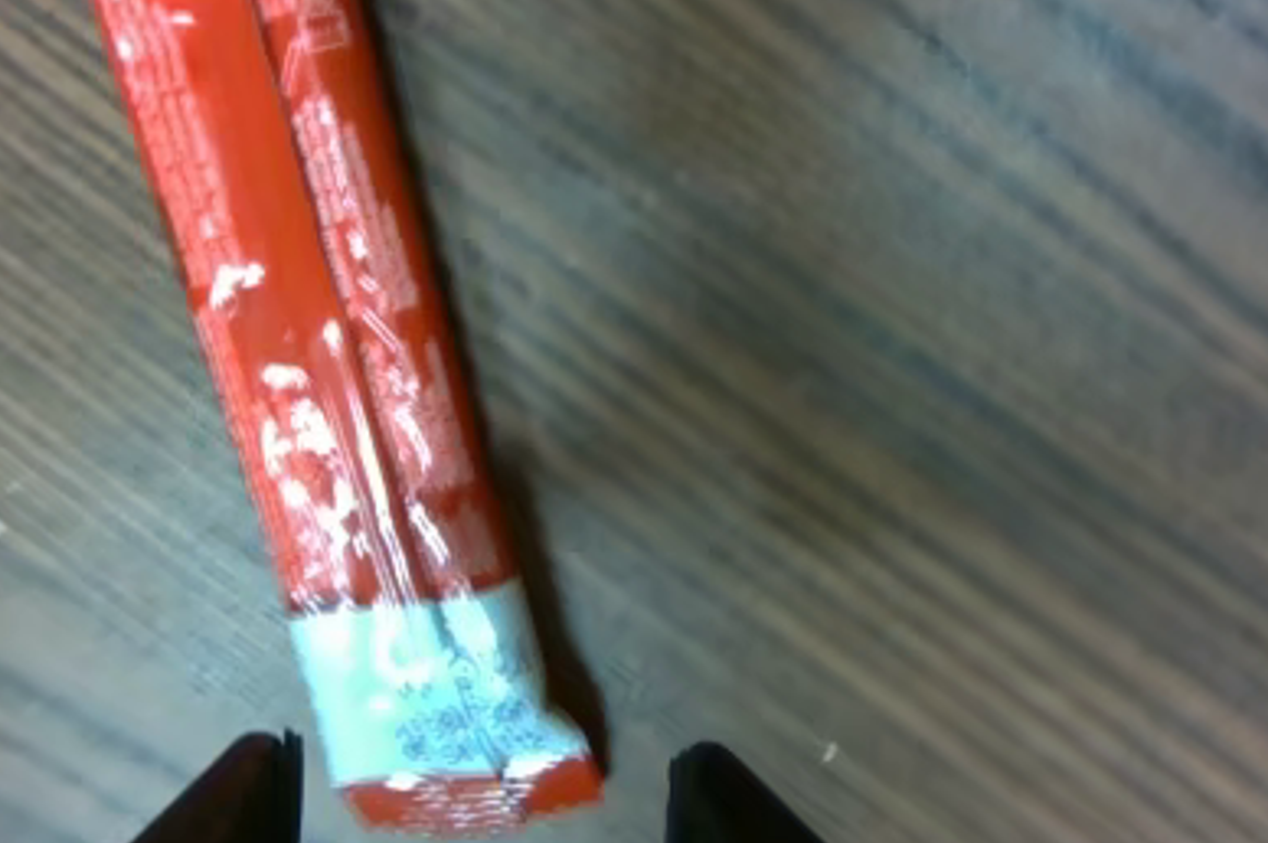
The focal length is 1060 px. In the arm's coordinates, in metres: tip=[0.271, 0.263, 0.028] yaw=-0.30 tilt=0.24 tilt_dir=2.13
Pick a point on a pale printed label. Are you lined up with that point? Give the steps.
Pale printed label: at (423, 674)
Spot straight below the gripper: (533, 652)
Error right in the picture ≈ -0.012 m
Error up in the picture ≈ -0.003 m
Picture right, in the arm's axes = (cos(yaw), sin(yaw)) = (cos(-0.30), sin(-0.30)) = (0.955, -0.296)
Picture up, in the arm's axes = (-sin(yaw), cos(yaw)) = (0.296, 0.955)
Move = error right × picture right + error up × picture up = -0.012 × (0.955, -0.296) + (-0.003) × (0.296, 0.955) = (-0.012, 0.001) m
Goal = tip + move = (0.271, 0.263) + (-0.012, 0.001) = (0.259, 0.264) m
Length of the move = √((-0.012)² + 0.001²) = 0.012 m
Lined up (within 0.02 m)? 0.012 < 0.02, so yes
